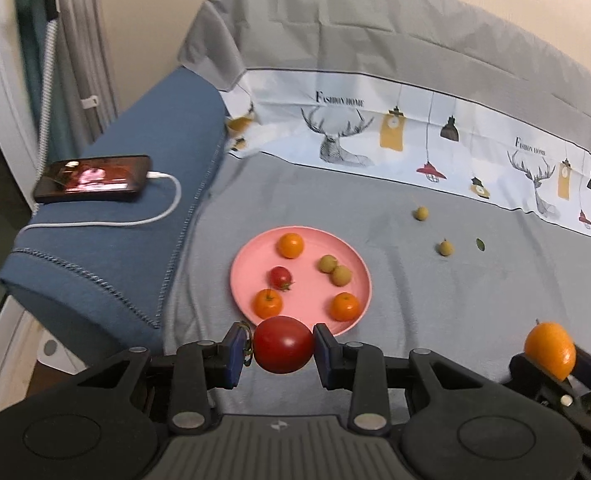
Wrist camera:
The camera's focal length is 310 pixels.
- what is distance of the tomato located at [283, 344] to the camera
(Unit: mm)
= 126
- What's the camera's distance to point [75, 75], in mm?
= 600
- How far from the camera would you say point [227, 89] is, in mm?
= 643
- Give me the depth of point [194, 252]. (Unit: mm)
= 446
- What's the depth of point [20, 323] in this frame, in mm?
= 739
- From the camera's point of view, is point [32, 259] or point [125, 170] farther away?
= point [125, 170]
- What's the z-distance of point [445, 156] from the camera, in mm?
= 733
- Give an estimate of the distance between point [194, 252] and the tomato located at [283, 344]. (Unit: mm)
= 352
